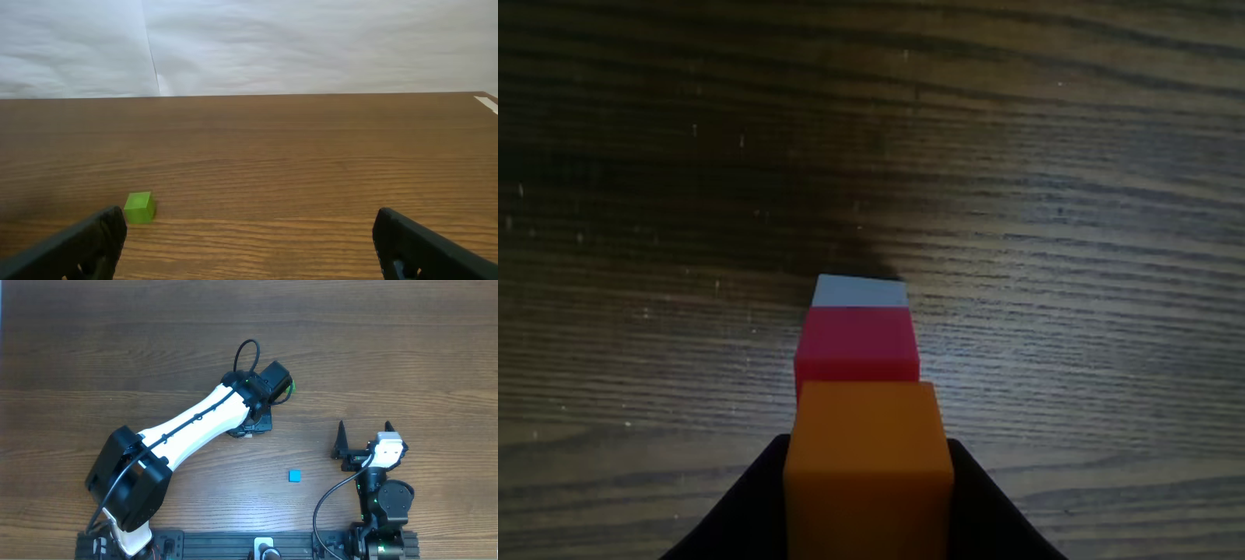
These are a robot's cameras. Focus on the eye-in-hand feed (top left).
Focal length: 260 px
1. The green cube near column 139, row 208: left or right of the hand?
left
2. How far ahead of the fingertips is the green cube near column 139, row 208, measured along the gripper's pointing direction? Report lengths in centimetres. Number only.
14.8
